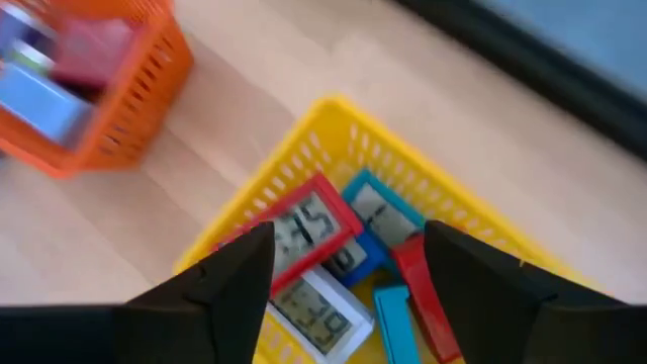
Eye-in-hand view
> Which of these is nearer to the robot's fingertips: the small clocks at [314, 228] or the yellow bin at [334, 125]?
The small clocks
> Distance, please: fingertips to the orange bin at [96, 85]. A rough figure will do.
20 centimetres
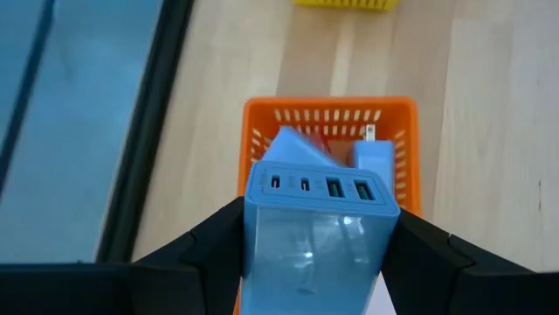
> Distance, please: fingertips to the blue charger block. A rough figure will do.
3 centimetres
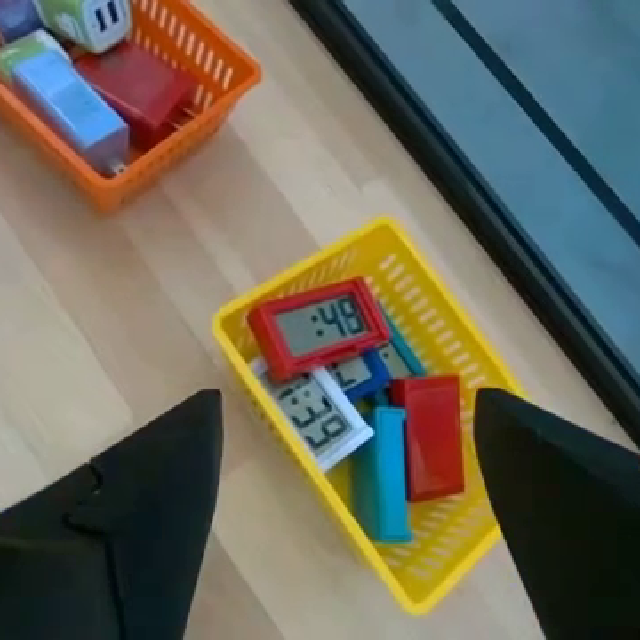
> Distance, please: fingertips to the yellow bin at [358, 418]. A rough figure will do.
17 centimetres
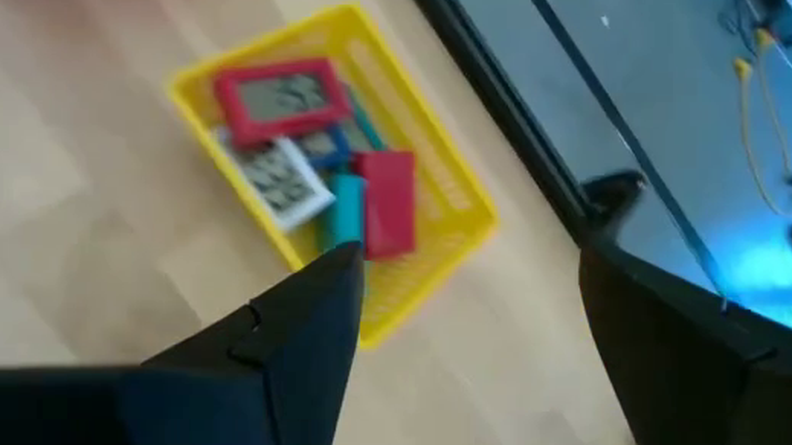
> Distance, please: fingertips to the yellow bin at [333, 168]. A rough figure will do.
19 centimetres
